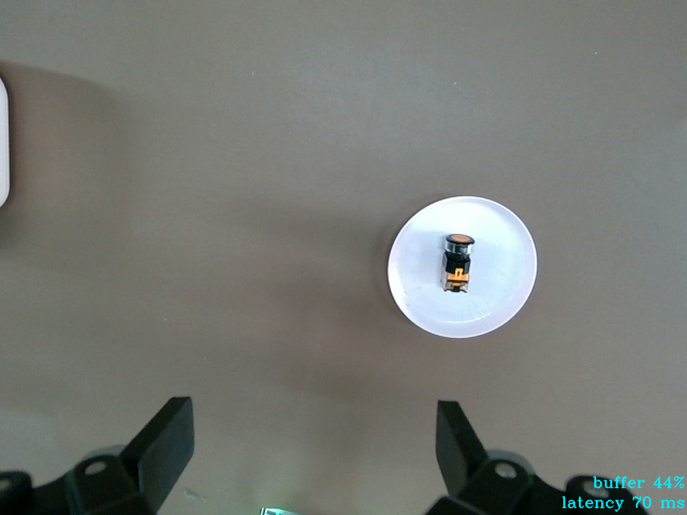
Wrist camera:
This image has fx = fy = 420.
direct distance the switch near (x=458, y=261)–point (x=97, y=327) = 511 millimetres
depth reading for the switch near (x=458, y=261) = 498 millimetres
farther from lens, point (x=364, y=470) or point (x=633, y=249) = point (x=364, y=470)
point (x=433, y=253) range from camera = 536 millimetres
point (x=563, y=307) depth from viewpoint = 545 millimetres
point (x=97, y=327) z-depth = 592 millimetres
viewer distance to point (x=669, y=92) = 476 millimetres
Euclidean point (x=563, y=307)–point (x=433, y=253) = 188 millimetres
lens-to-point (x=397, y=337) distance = 569 millimetres
